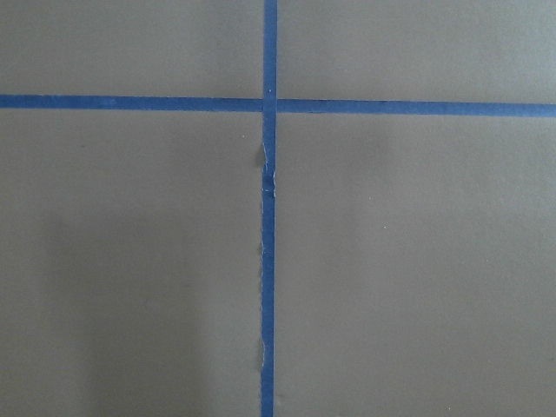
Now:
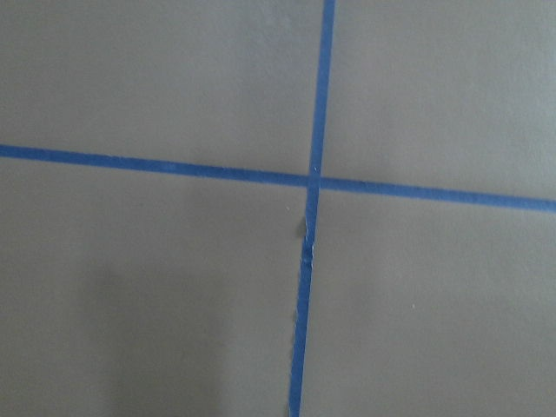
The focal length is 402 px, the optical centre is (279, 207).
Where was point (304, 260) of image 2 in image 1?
[265, 189]
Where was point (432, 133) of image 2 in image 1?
[395, 40]
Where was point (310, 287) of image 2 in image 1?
[274, 218]
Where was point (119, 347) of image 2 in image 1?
[79, 298]
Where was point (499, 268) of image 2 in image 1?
[474, 181]
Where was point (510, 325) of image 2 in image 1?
[487, 239]
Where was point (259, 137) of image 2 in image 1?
[204, 60]
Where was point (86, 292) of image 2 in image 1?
[36, 244]
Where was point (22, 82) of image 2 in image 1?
out of view
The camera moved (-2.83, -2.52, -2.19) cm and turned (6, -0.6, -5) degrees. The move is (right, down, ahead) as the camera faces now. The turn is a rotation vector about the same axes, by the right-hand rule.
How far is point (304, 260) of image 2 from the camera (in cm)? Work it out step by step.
In image 1: (265, 189)
Lens distortion: small
With the camera's turn undone = (265, 189) rotated by (-6, 0.6, 5) degrees = (269, 230)
Parallax in x = 269 − 304 = -35 px
Pixels from centre = 269 − 279 = -10 px
Depth = (focal length × move right − pixels from centre × move ahead) ÷ parallax = (402 × (-2.83) − (-10) × (-2.19)) ÷ (-35) = (-1137.66 − 21.9) ÷ (-35) = -1159.56 ÷ (-35) = 33.1 cm
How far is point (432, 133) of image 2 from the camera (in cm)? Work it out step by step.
In image 1: (395, 40)
Lens distortion: small
With the camera's turn undone = (395, 40) rotated by (-6, 0.6, 5) degrees = (407, 97)
Parallax in y = 97 − 133 = -36 px
Pixels from centre = 97 − 207 = -110 px
Depth = (focal length × move down − pixels from centre × move ahead) ÷ parallax = (402 × (-2.52) − (-110) × (-2.19)) ÷ (-36) = (-1013.04 − 240.9) ÷ (-36) = -1253.94 ÷ (-36) = 34.8 cm
